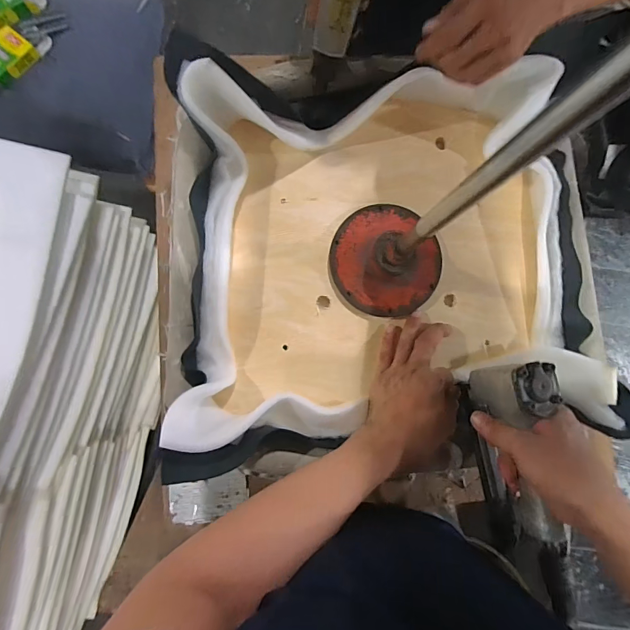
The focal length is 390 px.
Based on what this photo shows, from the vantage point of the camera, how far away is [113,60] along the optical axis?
0.911 m

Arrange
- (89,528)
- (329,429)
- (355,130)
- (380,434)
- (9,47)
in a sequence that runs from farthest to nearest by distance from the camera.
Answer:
(89,528) > (9,47) > (355,130) > (329,429) > (380,434)

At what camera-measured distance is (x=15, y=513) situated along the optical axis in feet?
2.289

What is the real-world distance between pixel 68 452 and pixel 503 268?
0.906 m

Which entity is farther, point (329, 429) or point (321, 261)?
point (321, 261)

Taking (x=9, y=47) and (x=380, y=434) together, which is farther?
(x=9, y=47)

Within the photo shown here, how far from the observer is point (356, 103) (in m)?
0.501

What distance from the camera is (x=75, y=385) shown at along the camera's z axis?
81.5 cm

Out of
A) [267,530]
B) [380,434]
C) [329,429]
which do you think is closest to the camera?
[267,530]

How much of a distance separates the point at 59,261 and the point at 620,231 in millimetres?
1177

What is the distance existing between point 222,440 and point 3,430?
44.2cm

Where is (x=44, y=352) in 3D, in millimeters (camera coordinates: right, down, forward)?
(-466, 65, 682)

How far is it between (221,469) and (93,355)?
0.598 metres

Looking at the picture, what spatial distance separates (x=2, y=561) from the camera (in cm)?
67.9

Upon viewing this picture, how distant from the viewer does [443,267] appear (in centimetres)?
51.6

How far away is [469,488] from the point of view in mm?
535

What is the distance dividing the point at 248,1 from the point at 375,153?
67.09 inches

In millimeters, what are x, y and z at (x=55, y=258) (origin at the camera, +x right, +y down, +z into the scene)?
(-425, -92, 643)

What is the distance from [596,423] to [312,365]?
1.108 ft

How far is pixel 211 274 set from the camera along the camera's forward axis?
0.471 meters

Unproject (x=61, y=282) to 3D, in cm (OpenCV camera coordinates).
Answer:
(-43.6, -5.6, 67.7)

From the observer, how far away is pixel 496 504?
453mm

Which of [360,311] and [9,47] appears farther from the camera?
[9,47]
